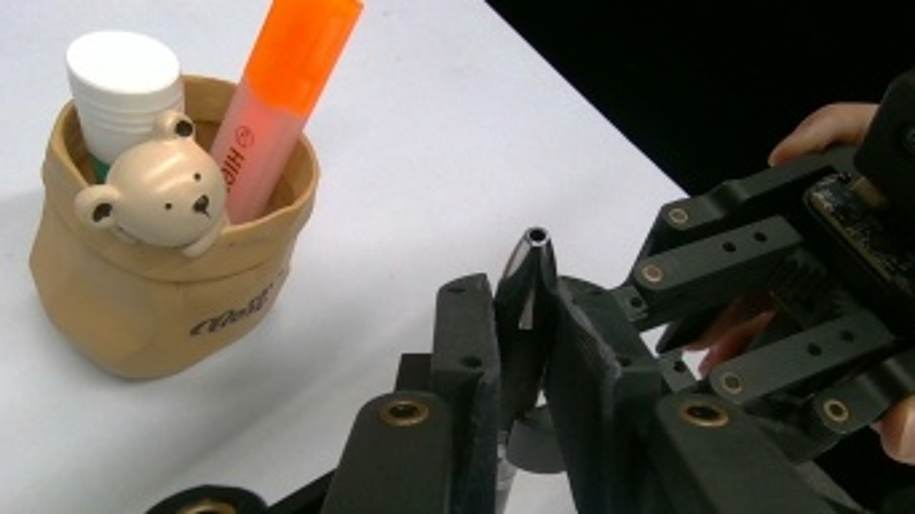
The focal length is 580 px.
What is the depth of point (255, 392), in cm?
22.7
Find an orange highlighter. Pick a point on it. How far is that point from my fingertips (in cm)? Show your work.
Where the fingertips would meet: pixel (530, 331), depth: about 11.2 cm
Orange highlighter: pixel (306, 28), depth: about 17.4 cm
Forward = object depth - fingertip depth = 17.4 - 11.2 = 6.2 cm
Right of the fingertips: about -6.2 cm
Down from the fingertips: about -9.0 cm
Total distance = sqrt(forward^2 + right^2 + down^2) = sqrt(6.2^2 + (-6.2)^2 + (-9.0)^2) = 12.6 cm
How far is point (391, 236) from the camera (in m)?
0.31
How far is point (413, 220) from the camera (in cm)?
32.1
